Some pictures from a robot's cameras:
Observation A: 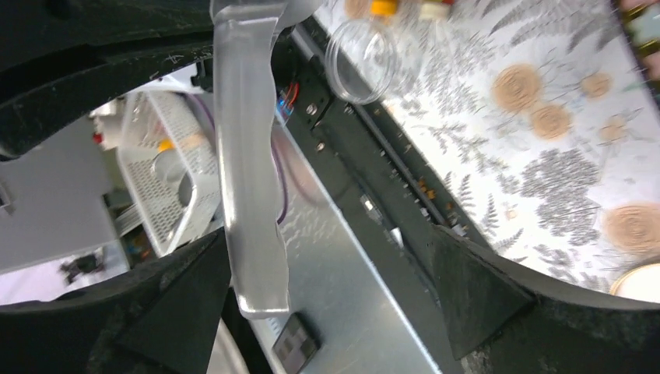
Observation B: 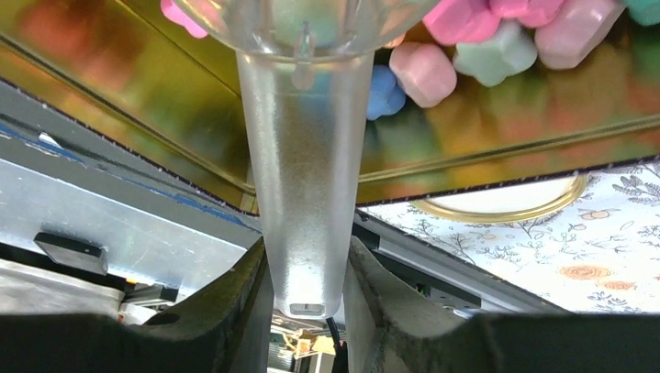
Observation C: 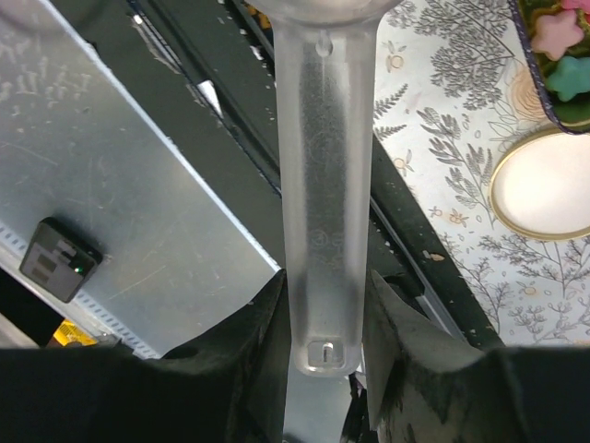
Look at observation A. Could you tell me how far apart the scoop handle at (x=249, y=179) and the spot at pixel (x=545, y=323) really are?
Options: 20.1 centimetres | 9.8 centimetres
9.8 centimetres
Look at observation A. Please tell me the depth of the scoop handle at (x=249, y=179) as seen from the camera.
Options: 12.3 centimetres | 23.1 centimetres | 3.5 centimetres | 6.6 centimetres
12.3 centimetres
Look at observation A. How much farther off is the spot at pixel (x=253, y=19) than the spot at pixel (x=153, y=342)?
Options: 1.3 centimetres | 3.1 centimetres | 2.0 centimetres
3.1 centimetres
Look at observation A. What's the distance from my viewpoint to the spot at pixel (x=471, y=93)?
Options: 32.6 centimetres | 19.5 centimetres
32.6 centimetres
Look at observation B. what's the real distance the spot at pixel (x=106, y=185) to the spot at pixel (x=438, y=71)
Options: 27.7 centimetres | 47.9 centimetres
27.7 centimetres
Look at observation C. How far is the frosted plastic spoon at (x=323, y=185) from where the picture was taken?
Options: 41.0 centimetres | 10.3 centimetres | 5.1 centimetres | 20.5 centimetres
10.3 centimetres
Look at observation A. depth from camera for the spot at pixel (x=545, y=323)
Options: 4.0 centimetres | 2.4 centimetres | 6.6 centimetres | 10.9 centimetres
6.6 centimetres
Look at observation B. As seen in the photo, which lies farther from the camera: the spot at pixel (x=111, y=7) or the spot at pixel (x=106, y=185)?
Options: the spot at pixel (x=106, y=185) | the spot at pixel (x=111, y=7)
the spot at pixel (x=106, y=185)
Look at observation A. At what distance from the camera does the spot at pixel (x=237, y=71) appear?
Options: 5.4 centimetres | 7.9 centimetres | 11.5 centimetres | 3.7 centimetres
11.5 centimetres
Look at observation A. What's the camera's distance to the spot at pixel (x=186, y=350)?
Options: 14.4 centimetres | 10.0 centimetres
10.0 centimetres
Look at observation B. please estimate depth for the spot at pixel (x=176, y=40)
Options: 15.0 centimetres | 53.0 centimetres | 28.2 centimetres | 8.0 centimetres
15.0 centimetres
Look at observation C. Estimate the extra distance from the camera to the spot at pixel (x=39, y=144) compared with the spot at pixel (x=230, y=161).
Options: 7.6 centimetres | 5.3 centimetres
7.6 centimetres
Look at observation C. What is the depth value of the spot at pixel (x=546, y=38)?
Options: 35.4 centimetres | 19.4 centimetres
19.4 centimetres
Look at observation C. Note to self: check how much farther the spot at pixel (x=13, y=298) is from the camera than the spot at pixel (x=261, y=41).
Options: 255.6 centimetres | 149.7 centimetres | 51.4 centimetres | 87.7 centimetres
51.4 centimetres
